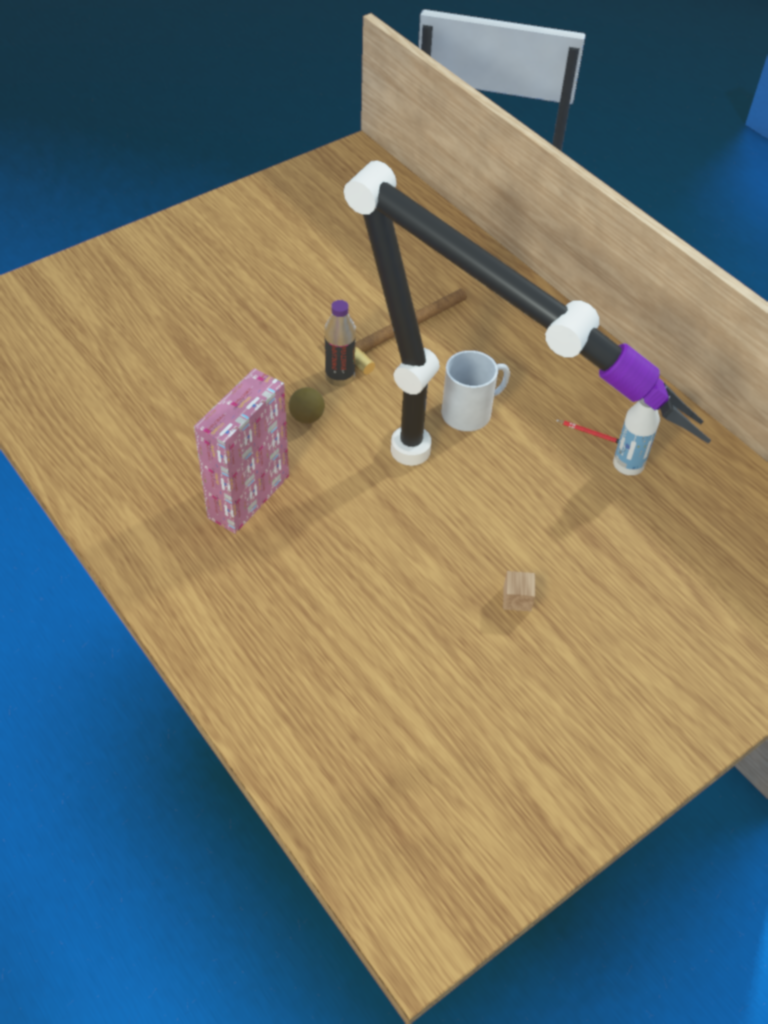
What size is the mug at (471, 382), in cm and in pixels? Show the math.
True size ~ 13.9 cm
Endpoints: (451, 426), (485, 355)
Size in pixels = sqrt((485 - 451)**2 + (426 - 355)**2) = 79 px
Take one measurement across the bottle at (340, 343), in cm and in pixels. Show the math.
True size ~ 5.1 cm
Endpoints: (325, 343), (354, 343)
Size in pixels = 354 - 325 = 29 px
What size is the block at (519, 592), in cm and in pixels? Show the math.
True size ~ 6.0 cm
Endpoints: (519, 572), (519, 610)
Size in pixels = 610 - 572 = 38 px
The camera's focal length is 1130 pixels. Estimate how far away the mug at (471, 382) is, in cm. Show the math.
Depth = focal length * true size / size in pixels = 1130 * 13.9 / 79 = 198.8 cm
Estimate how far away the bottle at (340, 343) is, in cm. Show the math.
Depth = focal length * true size / size in pixels = 1130 * 5.1 / 29 = 198.7 cm
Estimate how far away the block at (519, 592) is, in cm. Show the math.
Depth = focal length * true size / size in pixels = 1130 * 6.0 / 38 = 178.4 cm
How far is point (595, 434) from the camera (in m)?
2.011
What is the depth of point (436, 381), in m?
2.088
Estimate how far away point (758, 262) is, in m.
3.641
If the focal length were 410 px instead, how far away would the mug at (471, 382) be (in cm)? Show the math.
Depth = focal length * true size / size in pixels = 410 * 13.9 / 79 = 72.1 cm
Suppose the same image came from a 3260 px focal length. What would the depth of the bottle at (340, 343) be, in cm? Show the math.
Depth = focal length * true size / size in pixels = 3260 * 5.1 / 29 = 573.3 cm
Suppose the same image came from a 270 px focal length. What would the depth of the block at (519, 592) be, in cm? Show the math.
Depth = focal length * true size / size in pixels = 270 * 6.0 / 38 = 42.6 cm
